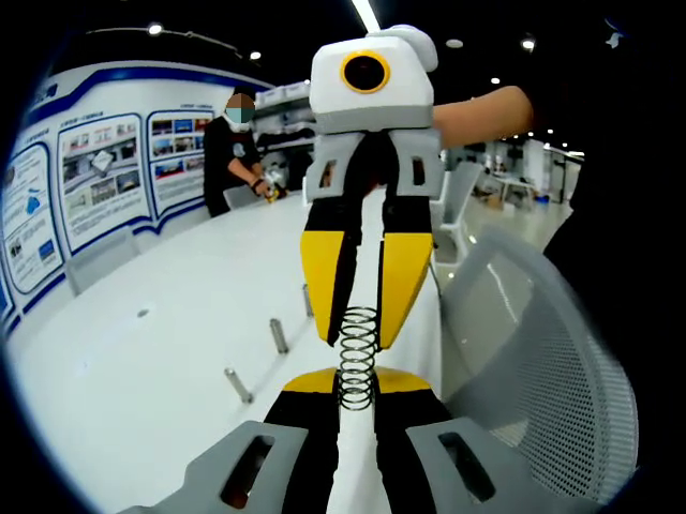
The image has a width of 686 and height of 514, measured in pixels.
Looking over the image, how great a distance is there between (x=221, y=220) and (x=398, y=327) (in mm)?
1285

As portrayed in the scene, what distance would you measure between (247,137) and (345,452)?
1.767 m

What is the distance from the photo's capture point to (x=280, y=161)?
8.888 feet

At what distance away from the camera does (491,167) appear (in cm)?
460.4

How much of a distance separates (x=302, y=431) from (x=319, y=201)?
0.329 ft

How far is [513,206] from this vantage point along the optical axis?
4164mm

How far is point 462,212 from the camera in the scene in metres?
1.028

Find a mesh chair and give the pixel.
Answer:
(536, 354)

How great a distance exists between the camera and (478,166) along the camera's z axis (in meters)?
1.043

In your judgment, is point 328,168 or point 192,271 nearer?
point 328,168

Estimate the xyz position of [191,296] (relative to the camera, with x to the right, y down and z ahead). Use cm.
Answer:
(-36.1, 7.7, 42.7)

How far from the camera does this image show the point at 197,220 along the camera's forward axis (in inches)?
85.21

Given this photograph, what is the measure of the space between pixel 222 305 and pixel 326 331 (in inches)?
15.63

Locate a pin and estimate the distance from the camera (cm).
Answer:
[280,335], 27.7 cm

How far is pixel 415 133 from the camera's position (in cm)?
12.3

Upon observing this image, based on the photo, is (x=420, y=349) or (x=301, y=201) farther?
(x=301, y=201)

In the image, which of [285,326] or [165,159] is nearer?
[285,326]

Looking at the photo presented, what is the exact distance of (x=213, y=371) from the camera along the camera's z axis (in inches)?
9.98

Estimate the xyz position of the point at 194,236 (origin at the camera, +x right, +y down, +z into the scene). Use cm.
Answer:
(-71.7, -12.2, 87.6)
